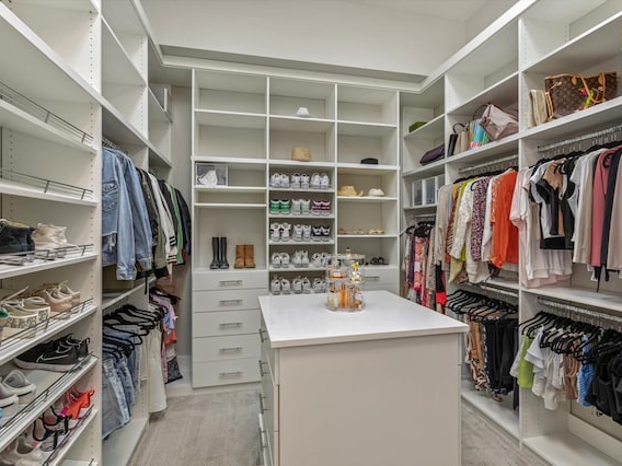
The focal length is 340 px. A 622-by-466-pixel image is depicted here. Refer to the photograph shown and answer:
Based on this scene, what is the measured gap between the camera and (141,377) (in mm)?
2208

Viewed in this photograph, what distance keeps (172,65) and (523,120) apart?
2.68 meters

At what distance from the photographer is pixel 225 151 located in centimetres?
337

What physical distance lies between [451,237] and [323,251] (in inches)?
49.7

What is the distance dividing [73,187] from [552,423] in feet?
9.70

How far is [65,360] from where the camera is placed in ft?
4.72

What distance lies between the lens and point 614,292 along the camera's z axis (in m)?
1.89

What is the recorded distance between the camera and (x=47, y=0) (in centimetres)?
149

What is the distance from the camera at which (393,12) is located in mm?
3262

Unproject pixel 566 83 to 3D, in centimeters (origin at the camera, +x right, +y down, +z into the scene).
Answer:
(144, -84, 188)

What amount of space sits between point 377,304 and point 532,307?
106 centimetres

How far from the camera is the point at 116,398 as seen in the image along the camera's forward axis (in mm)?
1731

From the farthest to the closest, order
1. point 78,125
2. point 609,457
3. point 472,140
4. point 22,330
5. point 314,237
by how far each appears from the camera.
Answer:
point 314,237, point 472,140, point 609,457, point 78,125, point 22,330

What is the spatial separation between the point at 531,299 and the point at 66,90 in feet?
8.87

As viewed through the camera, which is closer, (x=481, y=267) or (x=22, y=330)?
(x=22, y=330)

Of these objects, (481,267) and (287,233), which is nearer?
(481,267)

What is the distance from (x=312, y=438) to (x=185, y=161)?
9.08ft

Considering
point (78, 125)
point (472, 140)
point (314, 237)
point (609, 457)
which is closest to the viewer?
point (78, 125)

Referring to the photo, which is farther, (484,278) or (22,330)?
(484,278)

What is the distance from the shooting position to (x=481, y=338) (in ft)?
7.97

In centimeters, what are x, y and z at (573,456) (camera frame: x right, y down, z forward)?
(148, 127, 189)

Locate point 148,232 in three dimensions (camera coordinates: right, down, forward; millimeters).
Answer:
(-867, -3, 1833)

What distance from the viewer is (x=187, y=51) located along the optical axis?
9.30 feet
